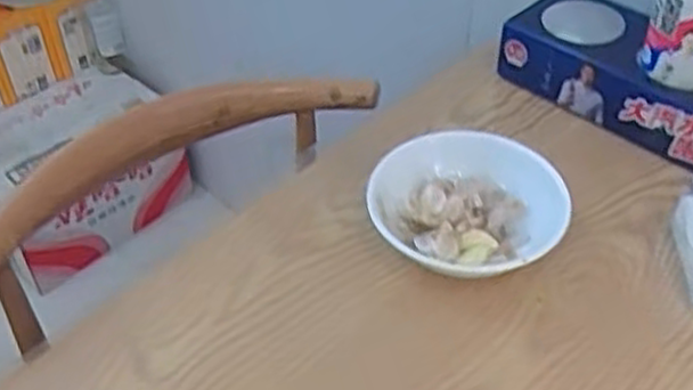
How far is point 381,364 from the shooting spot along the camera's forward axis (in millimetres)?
596

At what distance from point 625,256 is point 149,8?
126.4 centimetres

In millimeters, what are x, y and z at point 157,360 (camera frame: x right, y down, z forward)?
(-135, 118, 597)

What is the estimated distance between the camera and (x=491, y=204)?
67.7 cm

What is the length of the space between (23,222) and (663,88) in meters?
0.570

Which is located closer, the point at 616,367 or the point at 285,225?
the point at 616,367

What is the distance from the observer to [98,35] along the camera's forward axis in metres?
1.579

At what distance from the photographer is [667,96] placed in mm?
707

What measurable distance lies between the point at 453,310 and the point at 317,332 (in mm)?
101

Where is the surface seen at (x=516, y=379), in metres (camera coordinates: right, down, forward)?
(0.114, 0.124, 0.582)

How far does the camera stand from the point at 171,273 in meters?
0.662

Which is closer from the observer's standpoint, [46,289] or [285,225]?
[285,225]

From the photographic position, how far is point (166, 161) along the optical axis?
5.052 feet

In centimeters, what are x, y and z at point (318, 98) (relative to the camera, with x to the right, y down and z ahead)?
(-2.9, -10.1, 86.7)

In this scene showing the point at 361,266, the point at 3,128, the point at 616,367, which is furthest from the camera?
the point at 3,128

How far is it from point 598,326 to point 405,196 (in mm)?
172

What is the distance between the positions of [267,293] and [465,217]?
166 millimetres

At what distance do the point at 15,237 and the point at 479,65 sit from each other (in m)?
0.467

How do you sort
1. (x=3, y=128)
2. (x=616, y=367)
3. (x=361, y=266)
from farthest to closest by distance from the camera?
(x=3, y=128) → (x=361, y=266) → (x=616, y=367)

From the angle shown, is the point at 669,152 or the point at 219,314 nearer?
the point at 219,314

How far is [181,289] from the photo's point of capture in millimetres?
641

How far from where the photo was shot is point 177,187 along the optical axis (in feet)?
5.312

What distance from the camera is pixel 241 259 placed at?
0.665 metres
